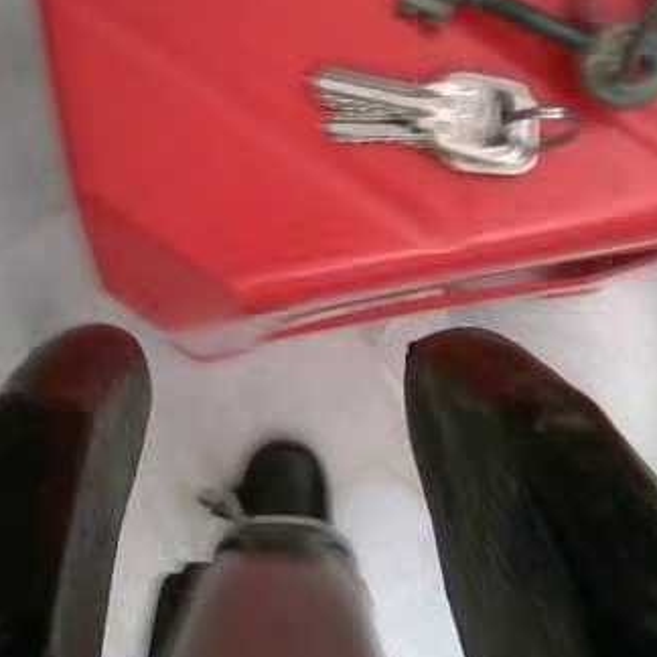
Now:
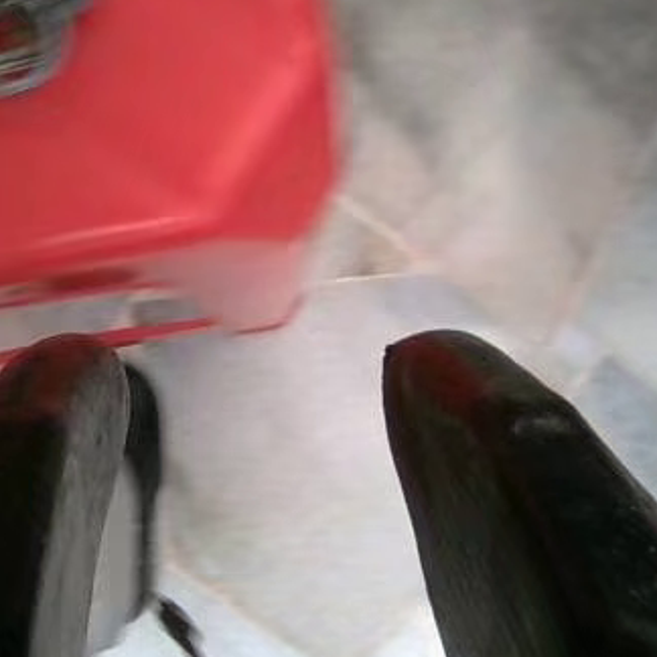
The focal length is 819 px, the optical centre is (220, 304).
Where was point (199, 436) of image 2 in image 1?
hidden
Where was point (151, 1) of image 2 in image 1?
out of view
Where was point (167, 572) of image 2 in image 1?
hidden
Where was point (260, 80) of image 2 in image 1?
out of view
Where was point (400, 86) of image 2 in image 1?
out of view
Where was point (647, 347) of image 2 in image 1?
out of view
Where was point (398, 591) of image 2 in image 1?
out of view
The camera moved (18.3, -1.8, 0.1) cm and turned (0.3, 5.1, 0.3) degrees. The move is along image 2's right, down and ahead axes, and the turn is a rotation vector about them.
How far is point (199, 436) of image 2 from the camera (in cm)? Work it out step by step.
Match in image 1: hidden, so can't triangulate
Estimated depth ~ 64.4 cm
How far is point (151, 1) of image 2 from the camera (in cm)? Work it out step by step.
Match in image 1: out of view, so can't triangulate
Estimated depth ~ 20.3 cm
